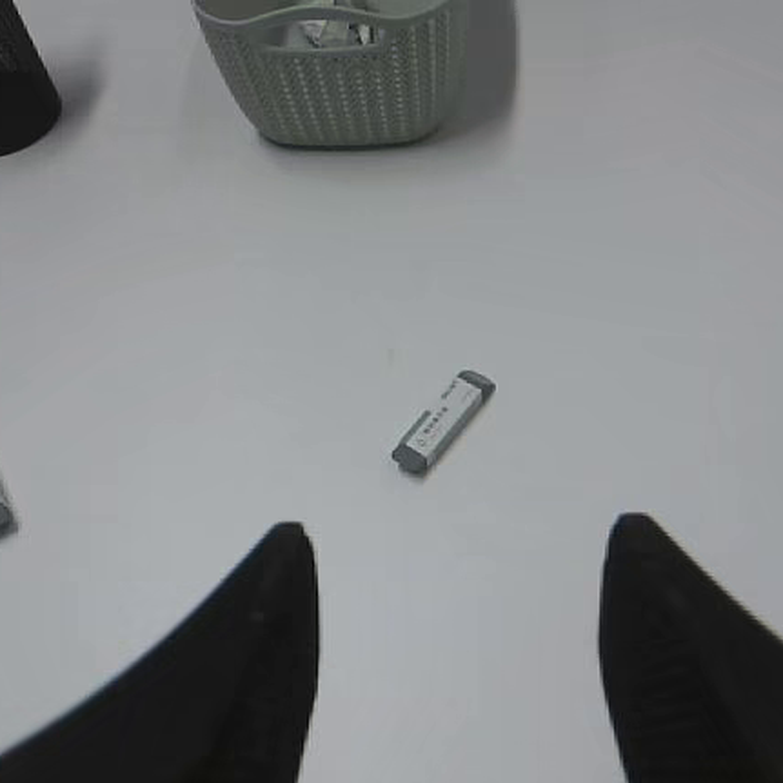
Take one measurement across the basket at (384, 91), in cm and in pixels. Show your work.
Actual size ≈ 13.1 cm
Edge pixels: (222, 73), (460, 73)
Size in the image = 460 − 222 = 238 px
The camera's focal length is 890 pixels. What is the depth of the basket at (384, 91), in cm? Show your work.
Distance from the camera = focal length × actual size / size in the image = 890 × 13.1 / 238 = 49.0 cm
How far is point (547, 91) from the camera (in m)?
0.56
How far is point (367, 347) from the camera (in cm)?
44.7
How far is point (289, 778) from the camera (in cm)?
10.6
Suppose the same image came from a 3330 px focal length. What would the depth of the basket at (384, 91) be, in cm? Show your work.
Distance from the camera = focal length × actual size / size in the image = 3330 × 13.1 / 238 = 183.3 cm
